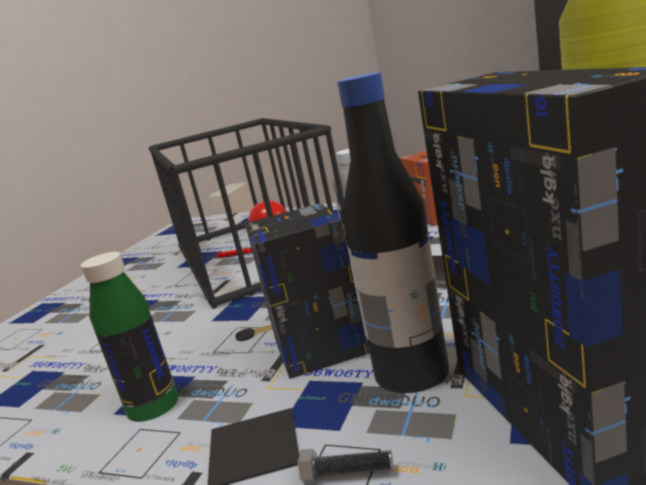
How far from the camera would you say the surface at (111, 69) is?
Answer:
266.3 cm, roughly.
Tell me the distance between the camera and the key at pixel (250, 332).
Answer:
Its depth is about 56.5 cm.
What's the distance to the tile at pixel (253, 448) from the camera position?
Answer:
Depth: 39.4 cm.
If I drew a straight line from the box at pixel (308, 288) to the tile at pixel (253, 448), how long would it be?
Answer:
Estimated: 12.9 cm.
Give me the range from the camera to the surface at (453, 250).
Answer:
38.0 cm or so.
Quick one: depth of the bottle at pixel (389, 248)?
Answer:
About 38.3 cm from the camera.
